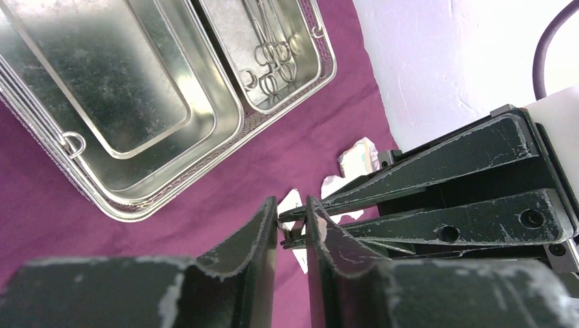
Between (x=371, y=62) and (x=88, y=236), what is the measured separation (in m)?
0.593

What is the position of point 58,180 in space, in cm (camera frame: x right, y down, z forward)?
(-19.6, 1.3, 24.2)

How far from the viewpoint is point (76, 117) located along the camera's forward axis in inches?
9.75

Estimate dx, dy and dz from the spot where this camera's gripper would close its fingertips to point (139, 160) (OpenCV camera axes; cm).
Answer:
(-14.8, -2.3, 13.6)

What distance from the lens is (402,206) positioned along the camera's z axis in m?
0.163

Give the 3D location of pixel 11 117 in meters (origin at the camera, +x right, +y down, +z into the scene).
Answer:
(-0.215, -0.036, 0.223)

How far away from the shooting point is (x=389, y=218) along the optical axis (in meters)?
0.148

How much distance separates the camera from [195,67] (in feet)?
1.069

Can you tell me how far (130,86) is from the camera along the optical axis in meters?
0.280

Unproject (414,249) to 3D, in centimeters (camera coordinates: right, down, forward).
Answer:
(7.0, 4.9, 17.2)

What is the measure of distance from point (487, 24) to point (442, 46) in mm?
81

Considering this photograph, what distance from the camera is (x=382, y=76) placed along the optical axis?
68.0cm

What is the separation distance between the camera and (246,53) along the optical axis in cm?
38.2

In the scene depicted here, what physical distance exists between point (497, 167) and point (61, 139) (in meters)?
0.255

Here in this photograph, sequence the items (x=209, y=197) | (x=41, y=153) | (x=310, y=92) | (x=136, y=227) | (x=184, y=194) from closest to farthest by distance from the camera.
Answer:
(x=41, y=153)
(x=136, y=227)
(x=184, y=194)
(x=209, y=197)
(x=310, y=92)

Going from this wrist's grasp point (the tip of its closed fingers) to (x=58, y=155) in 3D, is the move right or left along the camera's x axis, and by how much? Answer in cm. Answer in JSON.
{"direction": "left", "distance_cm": 15.1}

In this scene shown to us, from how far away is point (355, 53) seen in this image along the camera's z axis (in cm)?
58.9

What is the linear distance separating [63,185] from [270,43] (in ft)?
0.965

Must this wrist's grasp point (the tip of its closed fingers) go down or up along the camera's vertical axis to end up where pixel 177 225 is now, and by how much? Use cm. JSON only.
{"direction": "down", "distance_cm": 4.6}

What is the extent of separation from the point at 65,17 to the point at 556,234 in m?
0.356

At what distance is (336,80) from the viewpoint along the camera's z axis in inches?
21.20

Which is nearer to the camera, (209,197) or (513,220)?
(513,220)

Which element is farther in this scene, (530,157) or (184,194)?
(184,194)

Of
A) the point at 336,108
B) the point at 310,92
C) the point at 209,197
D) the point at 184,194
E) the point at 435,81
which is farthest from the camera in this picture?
the point at 435,81

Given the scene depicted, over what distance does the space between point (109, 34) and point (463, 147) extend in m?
0.302

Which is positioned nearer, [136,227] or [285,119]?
[136,227]

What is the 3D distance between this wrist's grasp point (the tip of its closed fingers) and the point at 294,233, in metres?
0.019
